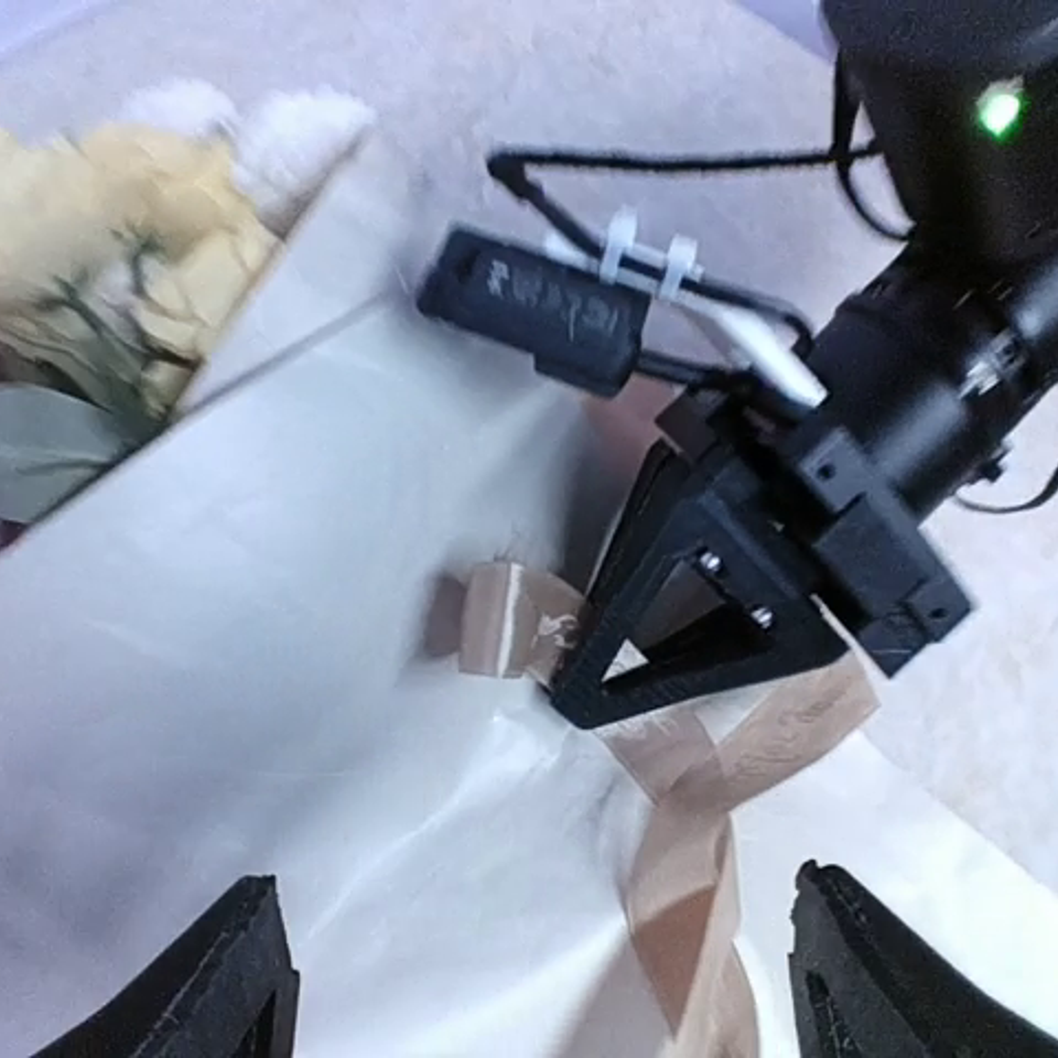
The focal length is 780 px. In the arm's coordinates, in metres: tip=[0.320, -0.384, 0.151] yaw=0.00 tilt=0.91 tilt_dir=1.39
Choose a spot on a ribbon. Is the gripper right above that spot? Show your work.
Ribbon: at (512, 629)
Spot straight below the gripper: (435, 891)
Error right in the image ~ 0.012 m
Error up in the image ~ 0.065 m
Image right, in the arm's axes = (cos(yaw), sin(yaw)) = (cos(0.00), sin(0.00)) = (1.000, 0.000)
Image up, in the arm's axes = (-sin(yaw), cos(yaw)) = (0.000, 1.000)
Move = error right * image right + error up * image up = 0.012 * (1.000, 0.000) + 0.065 * (0.000, 1.000) = (0.012, 0.065) m
New position = tip + move = (0.320, -0.384) + (0.012, 0.065) = (0.332, -0.319) m
Length of the move = sqrt(0.012**2 + 0.065**2) = 0.066 m
Lined up (within 0.02 m)? 0.066 >= 0.02, so no
